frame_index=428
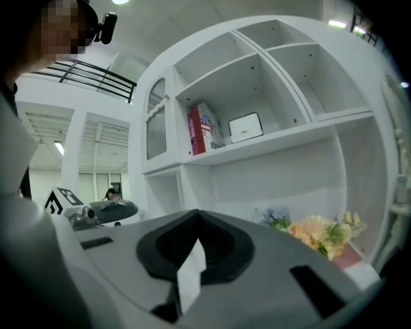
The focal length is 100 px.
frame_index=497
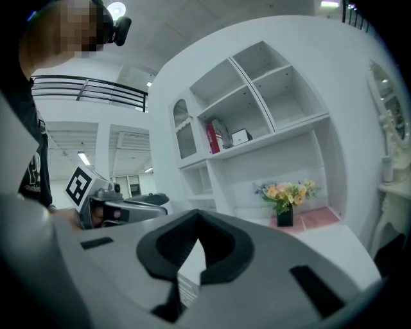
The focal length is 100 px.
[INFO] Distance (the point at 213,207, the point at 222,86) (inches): 44.2
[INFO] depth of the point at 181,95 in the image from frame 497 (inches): 29.6
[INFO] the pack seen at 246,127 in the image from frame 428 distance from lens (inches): 9.6
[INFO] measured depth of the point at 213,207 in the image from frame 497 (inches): 34.7
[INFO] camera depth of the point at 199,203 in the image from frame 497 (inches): 33.0
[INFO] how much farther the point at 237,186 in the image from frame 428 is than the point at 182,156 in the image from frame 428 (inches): 4.8
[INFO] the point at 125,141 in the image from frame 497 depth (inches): 89.6
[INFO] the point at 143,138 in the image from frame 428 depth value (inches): 19.8
